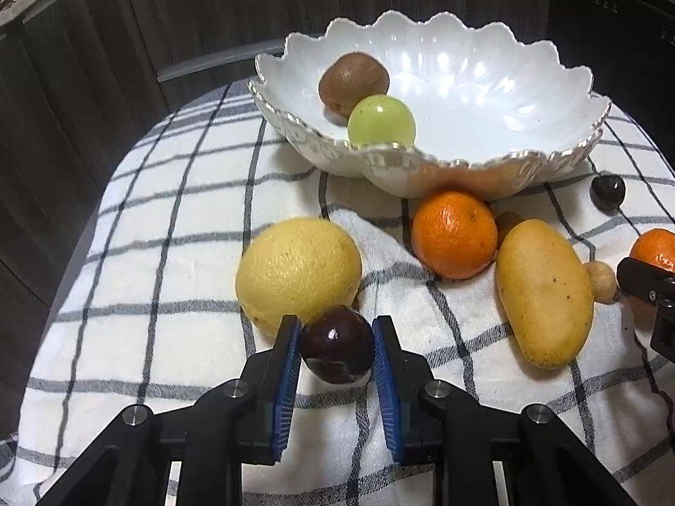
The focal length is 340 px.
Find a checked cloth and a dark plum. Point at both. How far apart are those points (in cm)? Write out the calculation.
Checked cloth: at (163, 306), depth ~ 18.5 cm
Dark plum: at (338, 344), depth ~ 10.4 cm
Offset across the image ~ 10.5 cm
Depth offset = 18.5 - 10.4 = 8.1 cm
Straight-line distance = sqrt(offset across the image**2 + depth offset**2) = sqrt(10.5**2 + 8.1**2) = 13.3 cm
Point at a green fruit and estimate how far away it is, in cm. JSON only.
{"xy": [381, 128], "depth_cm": 21.5}
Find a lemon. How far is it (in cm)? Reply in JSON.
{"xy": [298, 276], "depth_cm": 13.3}
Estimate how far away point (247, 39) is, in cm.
67.3
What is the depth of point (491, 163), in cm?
14.6
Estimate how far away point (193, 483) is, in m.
0.044
